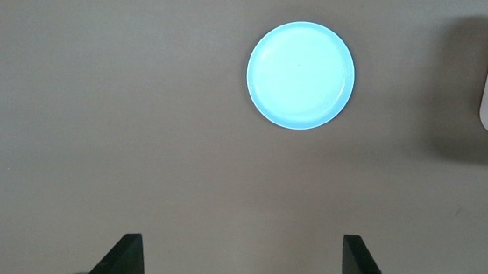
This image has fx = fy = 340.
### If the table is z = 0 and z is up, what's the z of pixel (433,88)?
0.0 cm

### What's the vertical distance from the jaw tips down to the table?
46.8 cm

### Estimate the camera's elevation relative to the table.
61.7 cm

